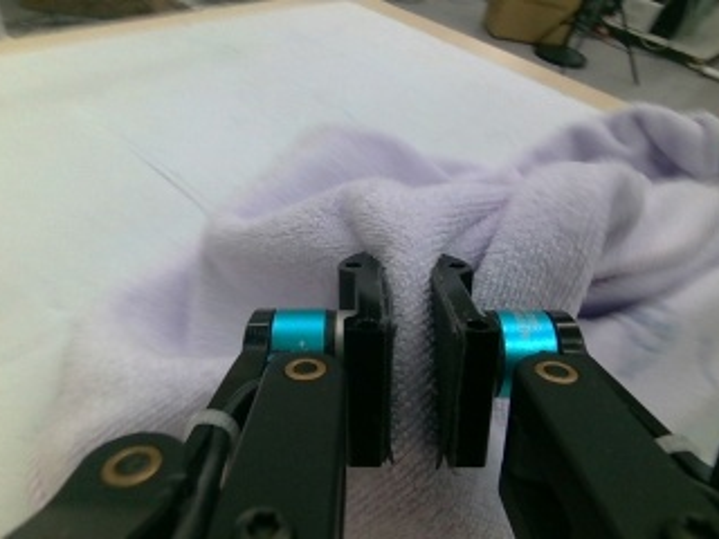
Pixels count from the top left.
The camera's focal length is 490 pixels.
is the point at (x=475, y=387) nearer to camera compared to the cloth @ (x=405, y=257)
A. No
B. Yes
B

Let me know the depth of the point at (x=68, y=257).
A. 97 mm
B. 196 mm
B

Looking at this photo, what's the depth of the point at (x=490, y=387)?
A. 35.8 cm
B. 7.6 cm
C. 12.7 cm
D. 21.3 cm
B

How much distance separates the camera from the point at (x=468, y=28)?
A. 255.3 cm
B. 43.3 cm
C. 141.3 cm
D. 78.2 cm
A

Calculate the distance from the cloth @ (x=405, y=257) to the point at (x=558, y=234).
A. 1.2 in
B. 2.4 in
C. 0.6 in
A

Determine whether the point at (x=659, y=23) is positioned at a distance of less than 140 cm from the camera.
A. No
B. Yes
A

